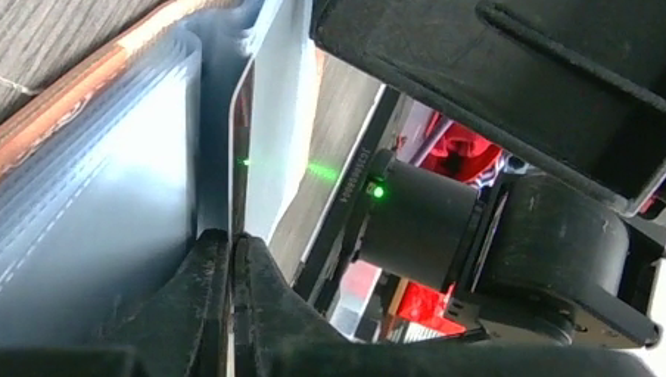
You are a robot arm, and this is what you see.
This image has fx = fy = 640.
What's the range from the camera to pixel [643, 13]?
14.5 centimetres

Depth of pixel [89, 287] from the viewer?
9.0 centimetres

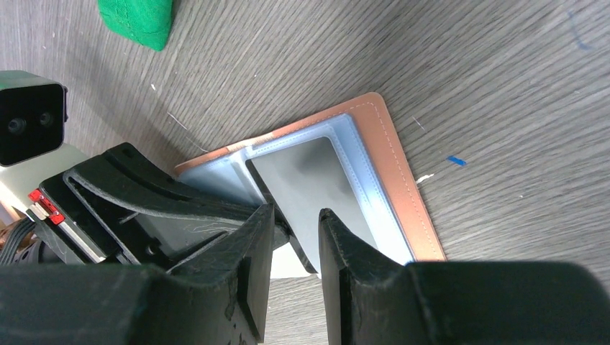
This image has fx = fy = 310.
What's the range from the camera to pixel [352, 164]?
15.5 centimetres

Depth of pixel [265, 91] from the viewer?
15.8 centimetres

